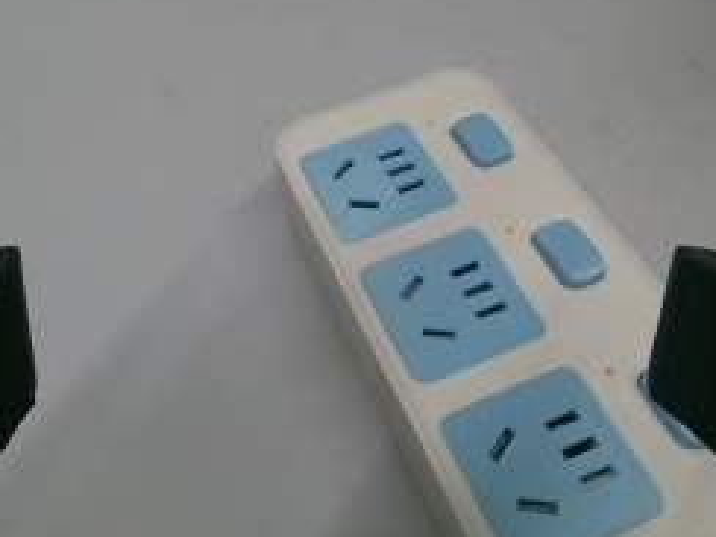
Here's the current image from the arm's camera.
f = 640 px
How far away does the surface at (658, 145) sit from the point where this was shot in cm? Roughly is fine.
22 cm.
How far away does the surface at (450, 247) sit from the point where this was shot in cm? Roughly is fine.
17 cm.
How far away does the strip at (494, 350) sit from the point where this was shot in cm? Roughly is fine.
15 cm.
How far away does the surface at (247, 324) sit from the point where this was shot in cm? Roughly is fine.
19 cm.
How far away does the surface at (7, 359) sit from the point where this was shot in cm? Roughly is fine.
8 cm.
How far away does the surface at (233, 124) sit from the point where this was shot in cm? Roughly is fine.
23 cm.
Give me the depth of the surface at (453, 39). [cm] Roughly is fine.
25 cm.
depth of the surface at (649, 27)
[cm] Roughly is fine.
25 cm.
